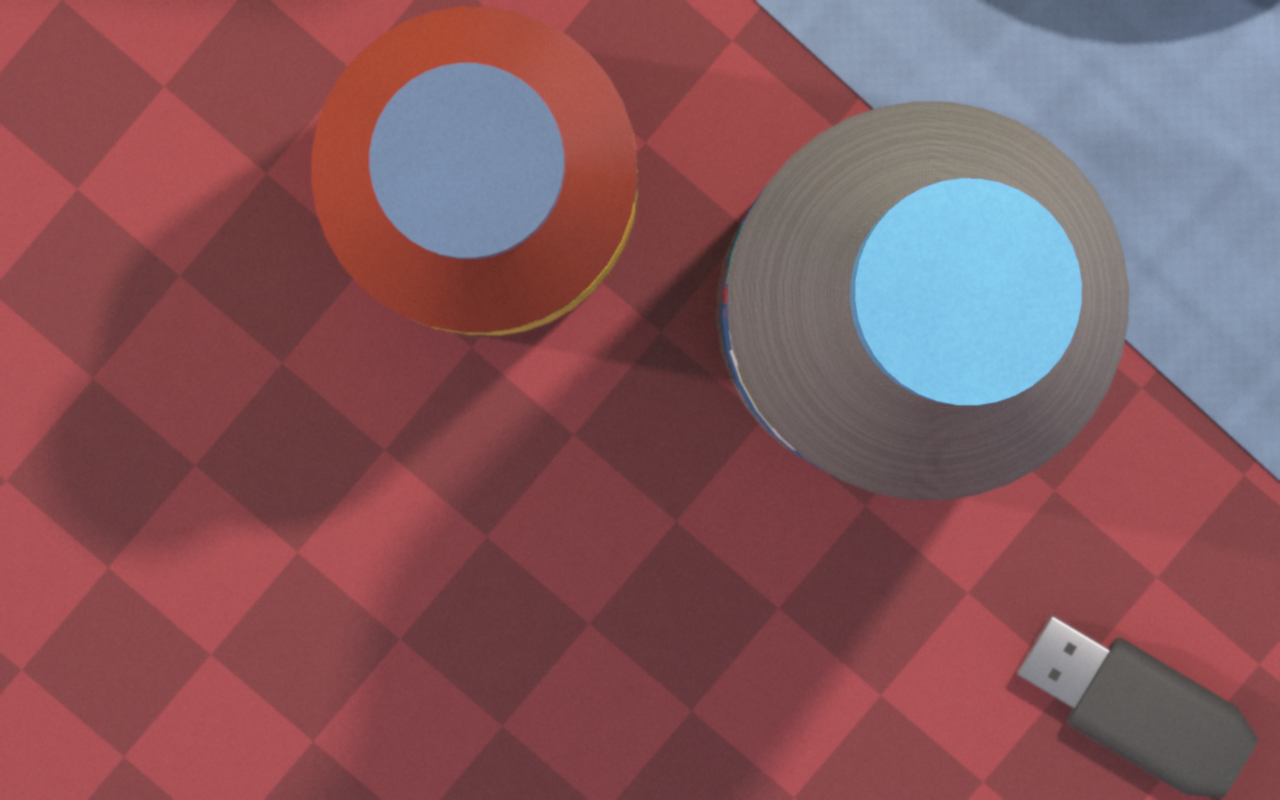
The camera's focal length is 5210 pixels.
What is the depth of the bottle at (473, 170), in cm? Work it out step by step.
Actual size ≈ 5.2 cm
Endpoints: (311, 170), (637, 170)
Size in pixels = 637 - 311 = 326 px
Distance from the camera = focal length * actual size / size in pixels = 5210 * 5.2 / 326 = 83.1 cm
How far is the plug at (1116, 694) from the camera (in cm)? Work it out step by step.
Actual size ≈ 4.3 cm
Endpoints: (1032, 644), (1241, 768)
Size in pixels = sqrt((1241 - 1032)^2 + (768 - 644)^2) = 243 px
Distance from the camera = focal length * actual size / size in pixels = 5210 * 4.3 / 243 = 92.2 cm
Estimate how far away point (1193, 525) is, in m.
0.920
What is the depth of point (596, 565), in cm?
92.0
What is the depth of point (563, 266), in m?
0.829
